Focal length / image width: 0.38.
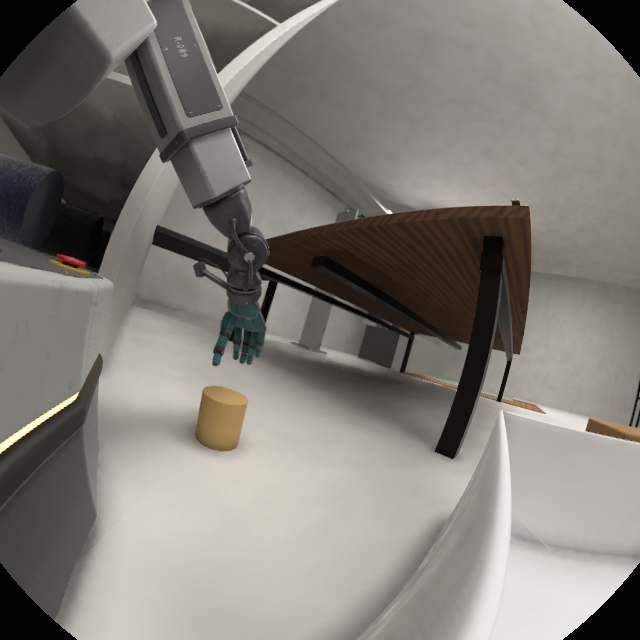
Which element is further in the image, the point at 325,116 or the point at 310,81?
the point at 325,116

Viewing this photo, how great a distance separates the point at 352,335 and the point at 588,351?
6404 millimetres

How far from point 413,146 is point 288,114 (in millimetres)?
2060

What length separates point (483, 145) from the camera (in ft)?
7.442

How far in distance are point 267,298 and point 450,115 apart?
3.375 meters

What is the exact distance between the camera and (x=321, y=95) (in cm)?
238.4

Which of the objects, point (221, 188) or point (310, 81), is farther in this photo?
point (310, 81)

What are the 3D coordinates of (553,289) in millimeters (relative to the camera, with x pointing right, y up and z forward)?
(6201, 810, 4258)

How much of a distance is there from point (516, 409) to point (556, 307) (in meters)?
4.505

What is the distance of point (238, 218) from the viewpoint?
318 mm

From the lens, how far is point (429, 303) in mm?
1794

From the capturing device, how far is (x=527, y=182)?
241.7 centimetres

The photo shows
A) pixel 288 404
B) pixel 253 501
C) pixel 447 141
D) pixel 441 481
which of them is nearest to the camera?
pixel 253 501

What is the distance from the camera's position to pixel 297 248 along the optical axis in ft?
4.779

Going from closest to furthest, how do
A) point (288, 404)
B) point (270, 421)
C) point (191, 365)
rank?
point (270, 421)
point (288, 404)
point (191, 365)

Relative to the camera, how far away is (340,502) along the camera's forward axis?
32.0 centimetres

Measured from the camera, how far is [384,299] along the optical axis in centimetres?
163.7

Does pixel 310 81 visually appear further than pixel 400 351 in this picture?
No

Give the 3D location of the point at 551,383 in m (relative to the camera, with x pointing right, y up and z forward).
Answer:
(5.734, -1.573, 3.886)

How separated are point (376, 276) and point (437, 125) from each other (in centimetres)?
283.9

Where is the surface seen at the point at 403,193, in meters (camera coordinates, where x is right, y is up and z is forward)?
(1.705, 2.584, 4.279)

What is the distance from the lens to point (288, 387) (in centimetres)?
101.4

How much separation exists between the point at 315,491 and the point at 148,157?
1243 mm
